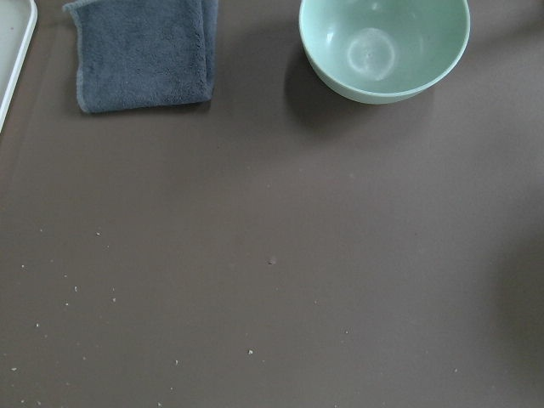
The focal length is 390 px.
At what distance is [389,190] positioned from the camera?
1.132ft

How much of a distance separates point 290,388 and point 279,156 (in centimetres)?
19.7

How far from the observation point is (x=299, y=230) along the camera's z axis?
34.3 centimetres

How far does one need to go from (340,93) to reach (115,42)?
220mm

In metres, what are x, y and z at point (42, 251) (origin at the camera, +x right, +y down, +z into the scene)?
(-0.205, 0.043, 0.350)

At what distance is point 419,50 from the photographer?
1.134 ft

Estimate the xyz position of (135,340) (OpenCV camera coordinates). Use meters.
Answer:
(-0.117, 0.117, 0.333)

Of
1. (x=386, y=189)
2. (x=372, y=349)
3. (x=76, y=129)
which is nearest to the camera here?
(x=372, y=349)

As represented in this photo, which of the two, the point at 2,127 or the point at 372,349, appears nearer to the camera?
the point at 372,349

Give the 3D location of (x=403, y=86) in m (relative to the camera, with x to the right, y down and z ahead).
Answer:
(0.112, -0.100, 0.338)

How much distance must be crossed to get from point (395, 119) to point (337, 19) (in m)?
0.105

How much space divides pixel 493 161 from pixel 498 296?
0.379 feet

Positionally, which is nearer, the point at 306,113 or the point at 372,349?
the point at 372,349

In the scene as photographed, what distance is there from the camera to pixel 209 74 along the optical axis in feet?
1.194

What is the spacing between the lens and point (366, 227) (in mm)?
341

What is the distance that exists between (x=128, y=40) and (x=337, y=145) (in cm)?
22.0

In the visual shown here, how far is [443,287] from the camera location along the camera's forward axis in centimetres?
32.9

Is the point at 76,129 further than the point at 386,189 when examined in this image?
Yes

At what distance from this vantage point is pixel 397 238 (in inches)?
13.30

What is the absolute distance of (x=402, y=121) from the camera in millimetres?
355

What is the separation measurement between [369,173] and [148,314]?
0.746 feet

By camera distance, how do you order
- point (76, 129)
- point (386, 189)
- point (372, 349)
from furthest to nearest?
point (76, 129)
point (386, 189)
point (372, 349)

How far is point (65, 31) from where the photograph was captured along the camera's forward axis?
386mm
